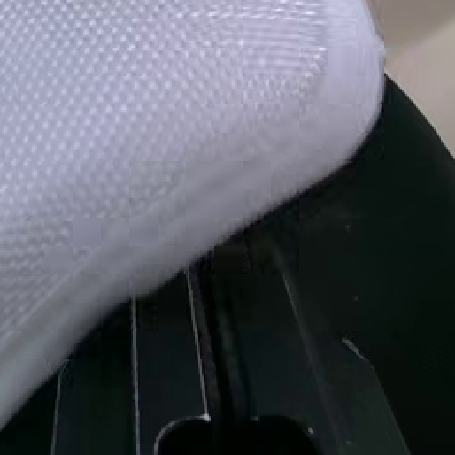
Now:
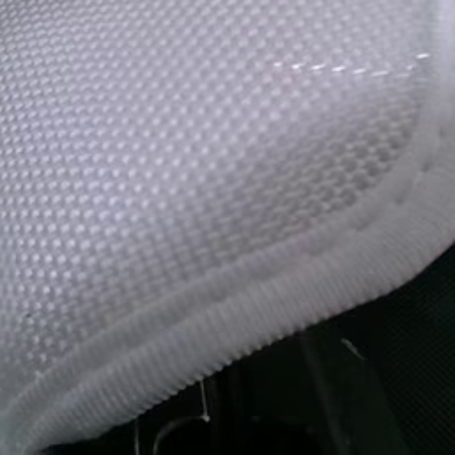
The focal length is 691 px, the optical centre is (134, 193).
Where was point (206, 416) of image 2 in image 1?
on the gripper
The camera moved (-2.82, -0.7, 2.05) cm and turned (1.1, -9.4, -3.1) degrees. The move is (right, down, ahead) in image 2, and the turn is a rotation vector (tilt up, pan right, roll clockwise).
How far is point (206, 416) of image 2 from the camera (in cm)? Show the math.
Match in image 1: it moves with the camera, so can't triangulate
Estimated depth ≈ 6.5 cm
